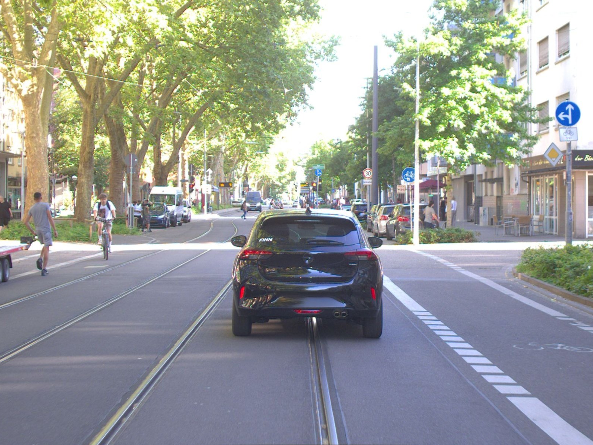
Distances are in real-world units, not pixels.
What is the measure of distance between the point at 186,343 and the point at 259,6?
44.7 m

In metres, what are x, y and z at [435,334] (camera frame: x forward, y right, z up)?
(15.31, 1.68, -1.34)

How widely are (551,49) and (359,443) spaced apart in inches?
1991

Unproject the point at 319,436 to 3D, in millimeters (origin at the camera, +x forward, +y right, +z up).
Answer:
(8389, 154, -1403)

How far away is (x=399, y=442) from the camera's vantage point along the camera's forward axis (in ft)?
27.1

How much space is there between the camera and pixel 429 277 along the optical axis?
26202 mm

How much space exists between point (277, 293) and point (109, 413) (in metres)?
4.36

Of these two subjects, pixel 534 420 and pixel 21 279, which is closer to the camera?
pixel 534 420

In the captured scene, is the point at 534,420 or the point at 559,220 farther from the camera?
the point at 559,220

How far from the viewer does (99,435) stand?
328 inches

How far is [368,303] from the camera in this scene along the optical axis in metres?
13.5

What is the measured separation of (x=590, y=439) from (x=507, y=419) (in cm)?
81

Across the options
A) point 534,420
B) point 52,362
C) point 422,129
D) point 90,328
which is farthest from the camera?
point 422,129

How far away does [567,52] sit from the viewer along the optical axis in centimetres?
5254

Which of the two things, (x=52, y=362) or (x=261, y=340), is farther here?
(x=261, y=340)

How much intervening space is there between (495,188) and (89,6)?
32.2 metres

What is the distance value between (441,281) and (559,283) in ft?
8.03

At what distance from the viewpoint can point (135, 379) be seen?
1094 centimetres

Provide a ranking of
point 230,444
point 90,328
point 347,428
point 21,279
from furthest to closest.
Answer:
point 21,279 > point 90,328 > point 347,428 > point 230,444

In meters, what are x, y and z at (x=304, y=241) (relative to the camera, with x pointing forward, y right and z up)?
(13.60, 0.08, -0.21)

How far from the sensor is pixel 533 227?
55754 mm

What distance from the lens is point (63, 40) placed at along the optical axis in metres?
52.9

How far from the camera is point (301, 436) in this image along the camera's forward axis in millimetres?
8372
